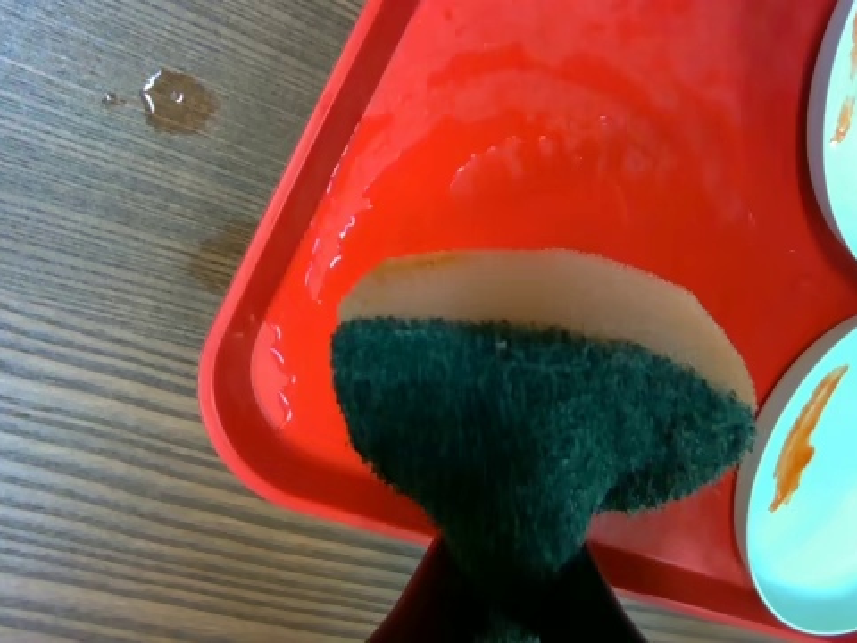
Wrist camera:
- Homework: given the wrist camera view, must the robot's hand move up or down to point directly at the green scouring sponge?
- Needs to go up.
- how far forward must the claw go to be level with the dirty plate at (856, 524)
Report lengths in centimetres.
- About 17.3 cm.
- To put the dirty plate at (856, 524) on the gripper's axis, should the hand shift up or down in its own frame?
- It's down in the gripper's frame.
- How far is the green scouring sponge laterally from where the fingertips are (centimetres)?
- 0.3 cm right or so.
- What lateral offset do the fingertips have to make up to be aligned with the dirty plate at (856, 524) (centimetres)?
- Best guess: 19.5 cm right.
